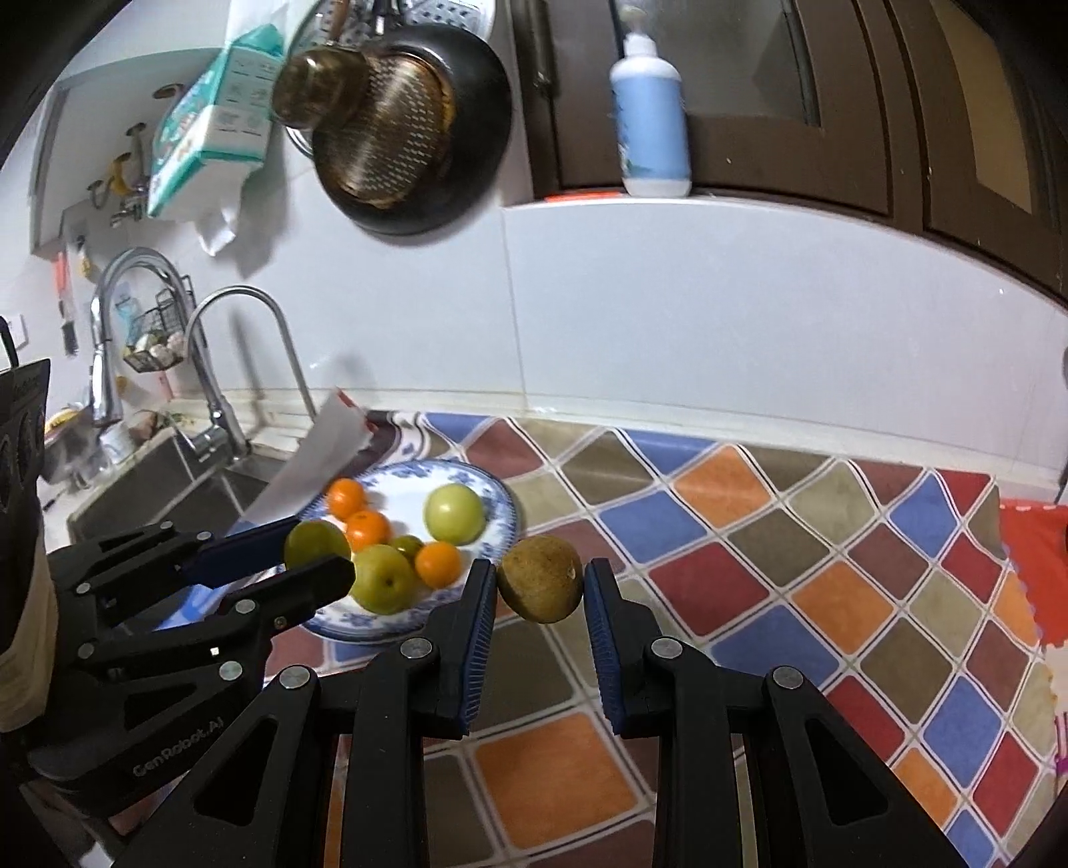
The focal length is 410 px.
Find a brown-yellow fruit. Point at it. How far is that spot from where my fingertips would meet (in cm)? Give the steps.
Where the fingertips would meet: pixel (543, 572), depth ~ 12.9 cm
Brown-yellow fruit: pixel (539, 577), depth ~ 11.3 cm
Forward = object depth - fingertip depth = 11.3 - 12.9 = -1.6 cm
Right of the fingertips ~ -0.1 cm
Down from the fingertips ~ -0.3 cm
Total distance = sqrt(forward**2 + right**2 + down**2) = sqrt((-1.6)**2 + (-0.1)**2 + (-0.3)**2) = 1.6 cm
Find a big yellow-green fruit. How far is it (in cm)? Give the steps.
Location: (454, 513)
Opposite edges: (445, 485), (463, 544)
Apparent size = sqrt((463 - 445)**2 + (544 - 485)**2) = 62 px
Physical size ~ 4.8 cm
Depth = focal length * physical size / apparent size = 410 * 4.8 / 62 = 31.7 cm
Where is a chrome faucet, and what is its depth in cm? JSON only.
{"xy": [224, 429], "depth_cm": 50.4}
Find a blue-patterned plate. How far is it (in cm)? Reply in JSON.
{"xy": [398, 489], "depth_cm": 38.6}
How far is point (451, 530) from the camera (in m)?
0.306
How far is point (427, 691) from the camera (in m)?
0.069
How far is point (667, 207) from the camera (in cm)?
26.5
